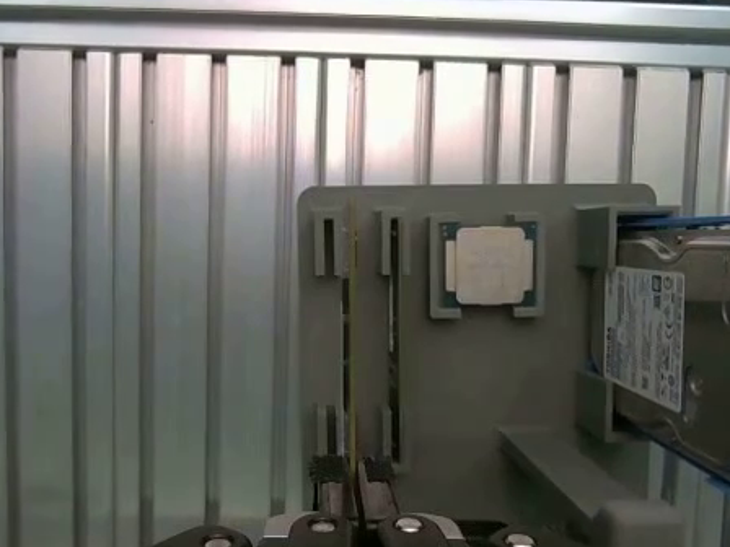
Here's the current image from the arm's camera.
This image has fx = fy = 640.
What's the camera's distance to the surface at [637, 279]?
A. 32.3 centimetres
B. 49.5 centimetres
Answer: A.
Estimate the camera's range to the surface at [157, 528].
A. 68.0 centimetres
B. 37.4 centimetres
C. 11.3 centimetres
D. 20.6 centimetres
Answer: B.
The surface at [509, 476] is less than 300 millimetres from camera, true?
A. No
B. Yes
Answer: A.
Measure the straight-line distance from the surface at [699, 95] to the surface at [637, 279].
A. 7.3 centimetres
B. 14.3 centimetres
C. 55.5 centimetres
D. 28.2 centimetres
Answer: B.
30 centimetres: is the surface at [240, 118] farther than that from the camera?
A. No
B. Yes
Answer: B.
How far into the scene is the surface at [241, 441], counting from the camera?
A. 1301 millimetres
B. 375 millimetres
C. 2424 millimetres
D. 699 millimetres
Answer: B.
